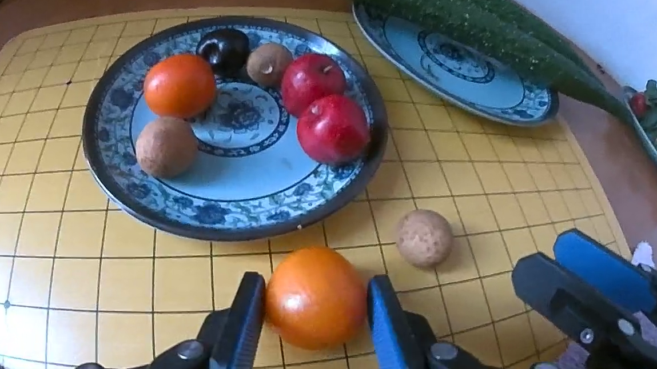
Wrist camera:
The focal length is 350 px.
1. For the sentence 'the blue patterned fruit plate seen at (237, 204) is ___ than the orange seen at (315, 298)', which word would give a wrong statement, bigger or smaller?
smaller
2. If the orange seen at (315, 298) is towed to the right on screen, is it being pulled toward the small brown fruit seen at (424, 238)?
yes
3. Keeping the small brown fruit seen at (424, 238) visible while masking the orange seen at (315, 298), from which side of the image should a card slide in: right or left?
left
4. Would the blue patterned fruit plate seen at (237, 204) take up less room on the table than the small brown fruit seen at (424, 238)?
no
